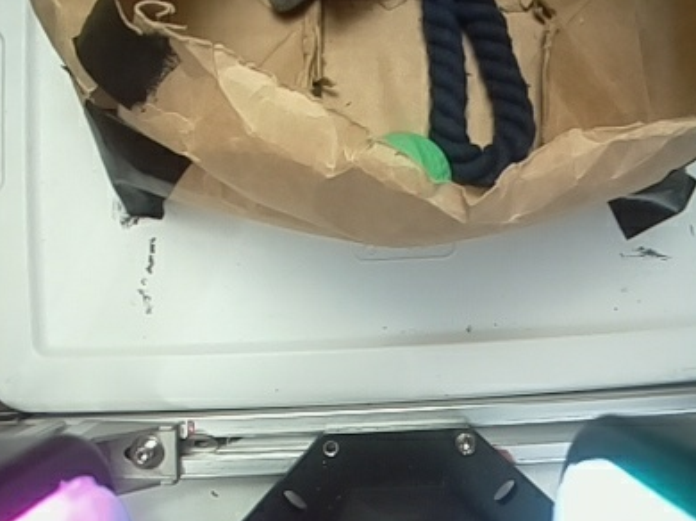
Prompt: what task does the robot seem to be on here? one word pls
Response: Picking

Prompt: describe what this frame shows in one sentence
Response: A wrist camera looks down at an open brown paper bag taped to a white surface, with a thick dark blue rope and a round green object inside and gripper parts along the bottom edge.

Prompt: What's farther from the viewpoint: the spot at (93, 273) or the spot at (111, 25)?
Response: spot at (93, 273)

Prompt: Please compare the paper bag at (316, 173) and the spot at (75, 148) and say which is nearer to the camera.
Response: paper bag at (316, 173)

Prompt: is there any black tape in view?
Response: Yes, several pieces

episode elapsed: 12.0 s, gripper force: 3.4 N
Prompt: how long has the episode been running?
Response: The episode has been running for 12.0 s.

